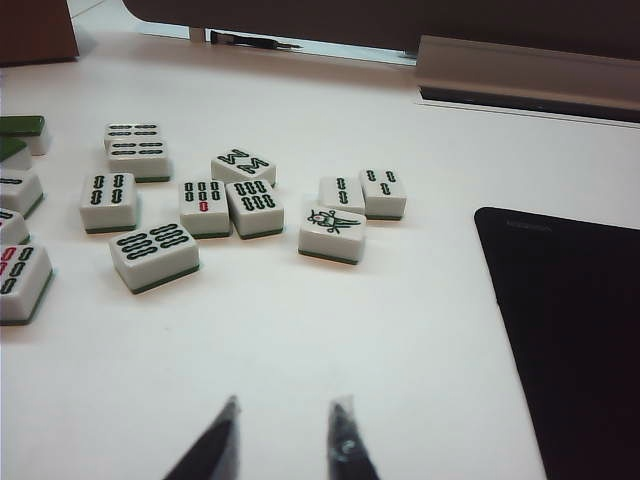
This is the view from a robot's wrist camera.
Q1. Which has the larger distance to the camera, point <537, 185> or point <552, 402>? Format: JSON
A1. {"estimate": "point <537, 185>"}

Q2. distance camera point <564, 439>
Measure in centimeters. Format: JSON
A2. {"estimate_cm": 22.5}

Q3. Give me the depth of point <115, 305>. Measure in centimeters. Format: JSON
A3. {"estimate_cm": 26.5}

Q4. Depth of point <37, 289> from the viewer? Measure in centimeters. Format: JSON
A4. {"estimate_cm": 25.7}

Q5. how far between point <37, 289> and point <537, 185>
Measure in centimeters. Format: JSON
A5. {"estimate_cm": 41.4}

